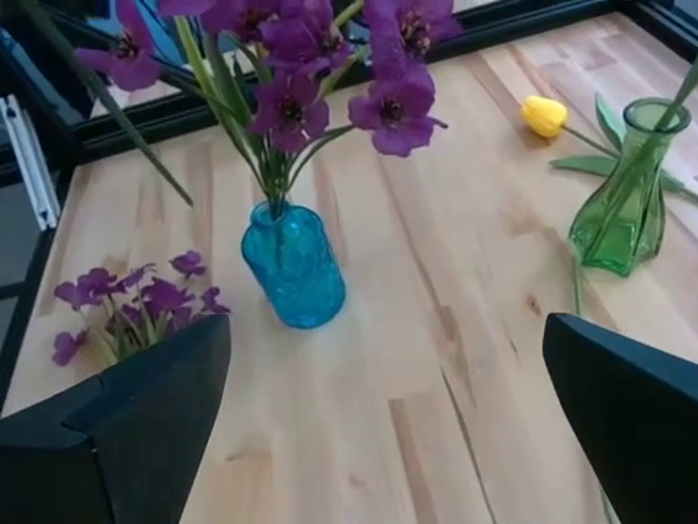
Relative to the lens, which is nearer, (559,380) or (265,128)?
(559,380)

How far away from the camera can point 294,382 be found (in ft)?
1.195

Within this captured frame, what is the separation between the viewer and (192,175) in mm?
549

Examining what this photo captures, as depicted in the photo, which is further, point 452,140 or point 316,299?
point 452,140

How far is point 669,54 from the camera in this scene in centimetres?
50.8

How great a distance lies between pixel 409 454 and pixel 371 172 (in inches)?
11.18

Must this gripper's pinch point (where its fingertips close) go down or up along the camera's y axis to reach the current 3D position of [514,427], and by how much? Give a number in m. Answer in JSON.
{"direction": "down", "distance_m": 0.092}

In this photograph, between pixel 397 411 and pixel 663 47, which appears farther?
pixel 663 47

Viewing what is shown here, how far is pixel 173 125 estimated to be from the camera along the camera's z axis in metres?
0.597

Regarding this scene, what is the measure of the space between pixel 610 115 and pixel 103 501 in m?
0.532

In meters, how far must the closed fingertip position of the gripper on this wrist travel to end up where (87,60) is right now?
0.149

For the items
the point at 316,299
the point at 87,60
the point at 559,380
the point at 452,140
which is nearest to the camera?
the point at 559,380

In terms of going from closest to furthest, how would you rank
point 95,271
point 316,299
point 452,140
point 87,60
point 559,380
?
1. point 559,380
2. point 87,60
3. point 316,299
4. point 95,271
5. point 452,140

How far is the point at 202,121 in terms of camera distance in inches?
23.58

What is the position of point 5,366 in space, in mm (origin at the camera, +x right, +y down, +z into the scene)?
(-313, 95, 429)

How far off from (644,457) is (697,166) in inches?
17.34

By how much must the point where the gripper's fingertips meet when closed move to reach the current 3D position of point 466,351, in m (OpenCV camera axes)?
(0.076, 0.049, 0.242)

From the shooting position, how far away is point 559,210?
41.1 centimetres

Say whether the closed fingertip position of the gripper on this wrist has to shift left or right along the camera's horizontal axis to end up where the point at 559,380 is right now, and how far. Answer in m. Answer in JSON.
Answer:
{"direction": "right", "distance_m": 0.033}

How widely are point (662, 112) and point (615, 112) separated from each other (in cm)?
21.2

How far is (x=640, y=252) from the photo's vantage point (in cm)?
35.1

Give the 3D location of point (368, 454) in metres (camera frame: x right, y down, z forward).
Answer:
(0.013, 0.131, 0.321)

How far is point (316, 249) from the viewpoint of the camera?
351 millimetres

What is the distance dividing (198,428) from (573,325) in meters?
0.077

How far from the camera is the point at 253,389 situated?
0.367 m

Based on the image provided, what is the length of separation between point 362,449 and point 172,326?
0.615 ft

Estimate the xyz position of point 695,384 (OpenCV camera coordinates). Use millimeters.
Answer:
(52, 19, 70)
